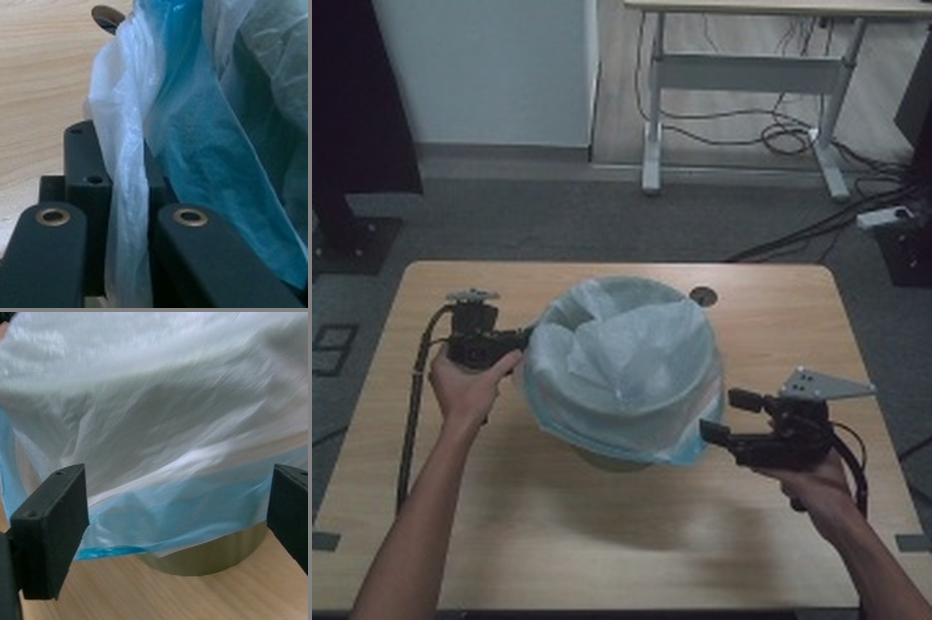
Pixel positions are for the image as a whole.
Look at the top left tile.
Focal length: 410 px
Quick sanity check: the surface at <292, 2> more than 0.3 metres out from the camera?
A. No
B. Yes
A
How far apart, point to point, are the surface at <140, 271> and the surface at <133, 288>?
0.4 centimetres.
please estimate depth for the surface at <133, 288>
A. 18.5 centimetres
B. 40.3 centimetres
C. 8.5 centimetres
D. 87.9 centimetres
C
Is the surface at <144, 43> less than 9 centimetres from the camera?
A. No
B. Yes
A
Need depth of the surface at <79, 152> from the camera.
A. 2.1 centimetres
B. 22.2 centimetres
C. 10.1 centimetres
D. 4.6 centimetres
C
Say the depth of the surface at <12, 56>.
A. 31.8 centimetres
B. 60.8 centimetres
A
